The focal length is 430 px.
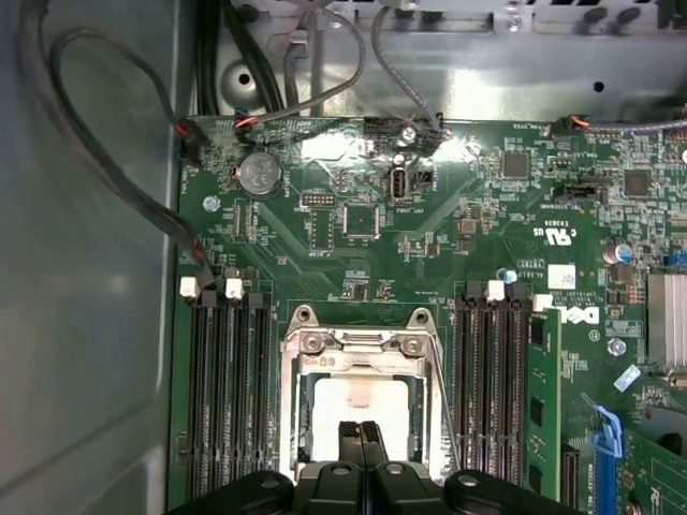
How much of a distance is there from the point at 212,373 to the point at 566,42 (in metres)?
0.245

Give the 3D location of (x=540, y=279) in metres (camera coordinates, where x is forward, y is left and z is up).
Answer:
(0.201, -0.093, -0.008)

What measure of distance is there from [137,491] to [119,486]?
0.068ft

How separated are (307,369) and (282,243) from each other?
0.198 ft

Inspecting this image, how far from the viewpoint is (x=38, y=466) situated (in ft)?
0.392

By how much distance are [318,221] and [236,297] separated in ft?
0.172

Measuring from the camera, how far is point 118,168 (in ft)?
0.416

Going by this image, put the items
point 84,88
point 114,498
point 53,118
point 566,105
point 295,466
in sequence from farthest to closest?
point 566,105 → point 295,466 → point 114,498 → point 84,88 → point 53,118

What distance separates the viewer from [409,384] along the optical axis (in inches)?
7.66

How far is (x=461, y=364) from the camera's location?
0.648 ft

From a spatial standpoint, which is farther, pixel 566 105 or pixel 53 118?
pixel 566 105

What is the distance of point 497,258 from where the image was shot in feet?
0.661

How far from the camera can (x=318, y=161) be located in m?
0.205

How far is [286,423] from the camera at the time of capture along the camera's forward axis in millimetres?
199

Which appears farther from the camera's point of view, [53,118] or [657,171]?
[657,171]

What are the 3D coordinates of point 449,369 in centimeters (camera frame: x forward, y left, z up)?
(19.8, -4.9, -5.0)

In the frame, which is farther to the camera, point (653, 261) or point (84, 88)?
point (653, 261)

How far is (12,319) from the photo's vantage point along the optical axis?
108 mm

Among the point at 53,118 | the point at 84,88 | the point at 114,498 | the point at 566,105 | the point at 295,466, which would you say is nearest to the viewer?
the point at 53,118

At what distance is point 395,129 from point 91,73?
127mm

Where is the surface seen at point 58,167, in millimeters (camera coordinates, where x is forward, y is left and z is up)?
(125, 85, 28)

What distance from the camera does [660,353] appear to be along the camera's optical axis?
190mm

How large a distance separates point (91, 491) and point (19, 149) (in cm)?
11.6
